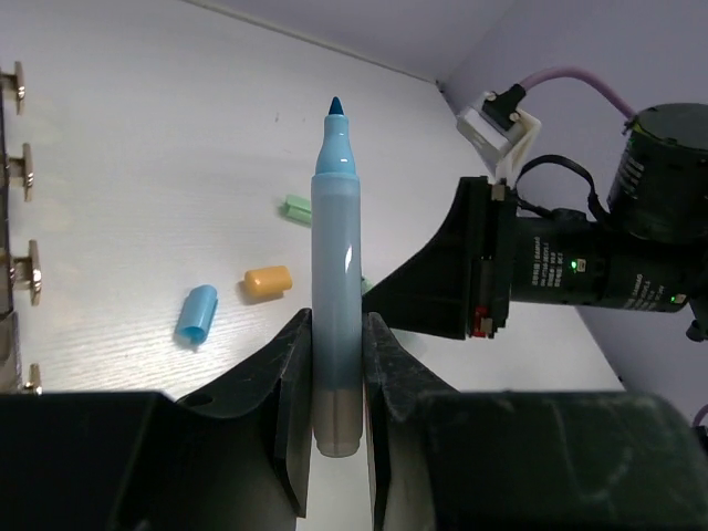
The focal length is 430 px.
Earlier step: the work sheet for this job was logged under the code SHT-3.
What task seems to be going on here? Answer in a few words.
Handling markers and their caps

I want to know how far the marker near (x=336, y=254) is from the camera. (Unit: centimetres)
12.1 centimeters.

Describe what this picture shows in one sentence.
A black gripper holds an uncapped light blue marker upright over a white surface with small colored caps lying on it, while another black robot arm reaches in from the right.

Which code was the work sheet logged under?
The work sheet was logged under SHT-3.

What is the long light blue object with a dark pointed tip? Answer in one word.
Marker

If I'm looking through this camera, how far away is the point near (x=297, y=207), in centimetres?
44.5 centimeters.

